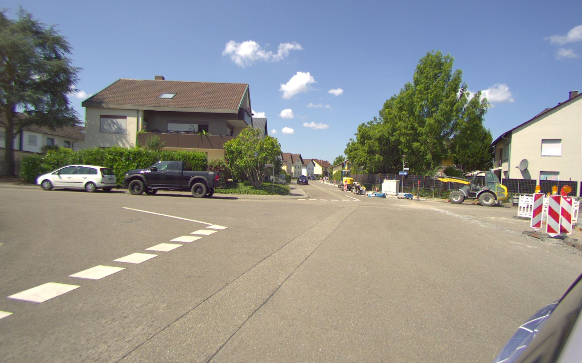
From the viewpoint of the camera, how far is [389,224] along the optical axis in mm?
9098

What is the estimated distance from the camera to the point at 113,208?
1065 centimetres

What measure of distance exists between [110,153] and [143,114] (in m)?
7.25

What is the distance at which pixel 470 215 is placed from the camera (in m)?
13.2

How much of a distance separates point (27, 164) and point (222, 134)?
14471 millimetres

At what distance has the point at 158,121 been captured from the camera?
28259 mm

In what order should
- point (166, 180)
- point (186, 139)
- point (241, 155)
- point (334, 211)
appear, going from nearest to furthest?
1. point (334, 211)
2. point (166, 180)
3. point (241, 155)
4. point (186, 139)

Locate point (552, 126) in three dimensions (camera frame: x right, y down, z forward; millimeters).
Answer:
(23220, -4317, 26352)

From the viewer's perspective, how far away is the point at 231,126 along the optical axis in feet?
102

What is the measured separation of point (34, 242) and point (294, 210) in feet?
26.6

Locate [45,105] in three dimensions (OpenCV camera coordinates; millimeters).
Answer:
(-19075, -5533, 23720)

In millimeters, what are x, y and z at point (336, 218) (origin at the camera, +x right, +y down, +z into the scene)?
(1672, 1325, 10189)

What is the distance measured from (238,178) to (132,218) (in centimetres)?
1595

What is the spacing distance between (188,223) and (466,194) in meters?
22.4

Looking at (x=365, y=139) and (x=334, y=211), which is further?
(x=365, y=139)

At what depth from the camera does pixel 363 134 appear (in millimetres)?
38963

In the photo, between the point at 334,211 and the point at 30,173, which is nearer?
the point at 334,211

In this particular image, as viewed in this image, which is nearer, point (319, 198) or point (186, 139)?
point (319, 198)

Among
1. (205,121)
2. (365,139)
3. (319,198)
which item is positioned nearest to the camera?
(319,198)

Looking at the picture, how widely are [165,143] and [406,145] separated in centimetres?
2299

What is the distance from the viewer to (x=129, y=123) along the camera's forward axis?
88.6 ft

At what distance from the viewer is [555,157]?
26.2m

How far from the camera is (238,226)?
7.96 m
